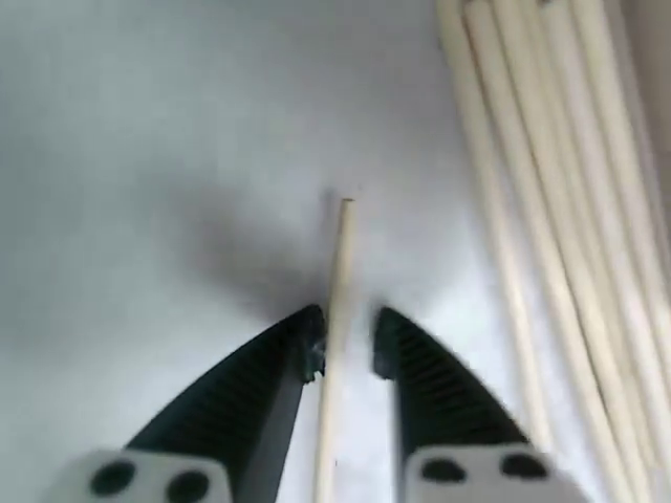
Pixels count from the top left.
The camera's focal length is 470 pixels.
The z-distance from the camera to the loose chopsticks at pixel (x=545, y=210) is 12.0 cm.
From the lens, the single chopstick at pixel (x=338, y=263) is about 12.3 cm away.
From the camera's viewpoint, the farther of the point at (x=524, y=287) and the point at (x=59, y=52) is the point at (x=524, y=287).
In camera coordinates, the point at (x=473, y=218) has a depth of 12.2 cm.
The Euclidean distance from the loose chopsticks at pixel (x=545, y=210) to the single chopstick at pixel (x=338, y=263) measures 5.5 cm.
